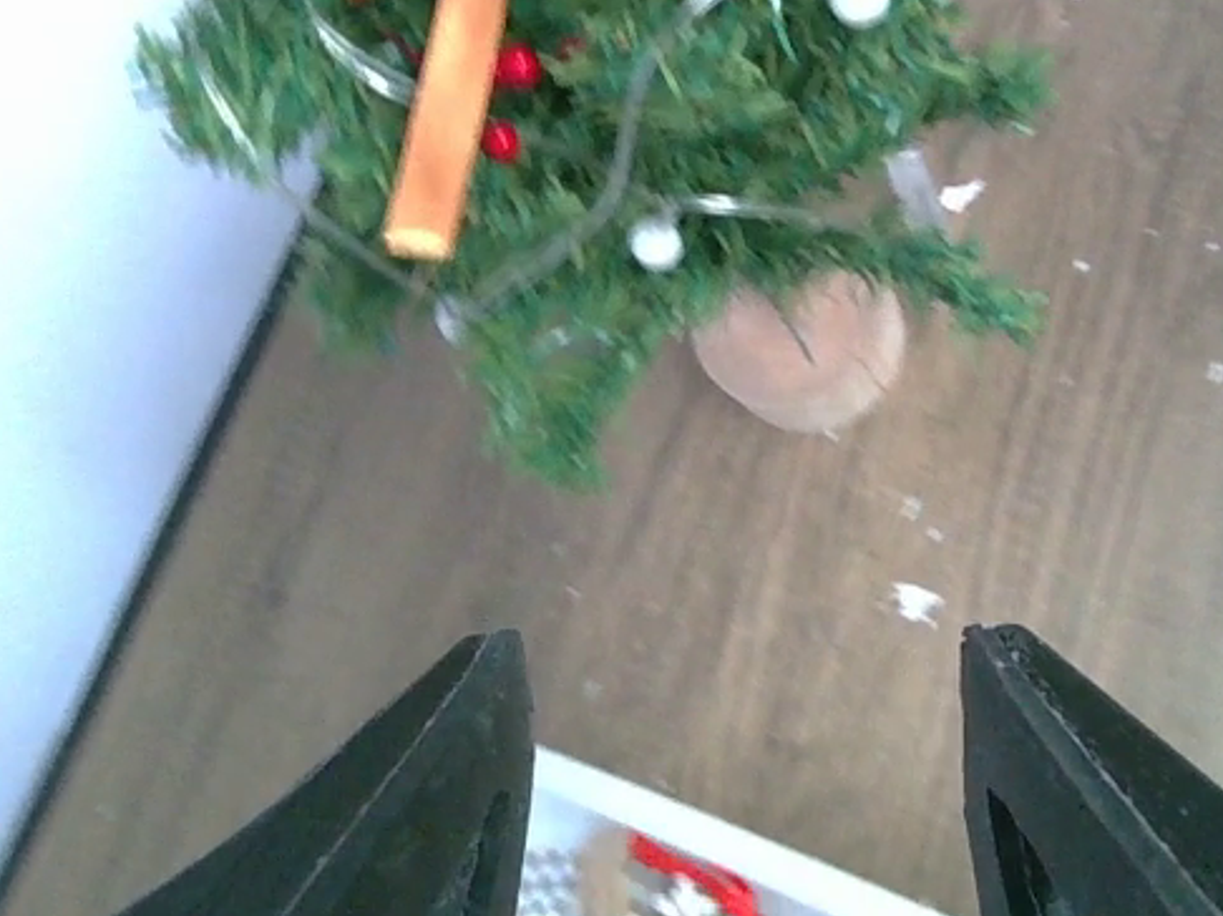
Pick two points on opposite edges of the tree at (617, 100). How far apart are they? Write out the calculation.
Physical size ≈ 23.3 cm
Edges: (162, 100), (1045, 100)
Size in pixels = 1045 - 162 = 883 px
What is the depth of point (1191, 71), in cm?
48.9
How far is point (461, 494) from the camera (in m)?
0.551
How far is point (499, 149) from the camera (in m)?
0.242
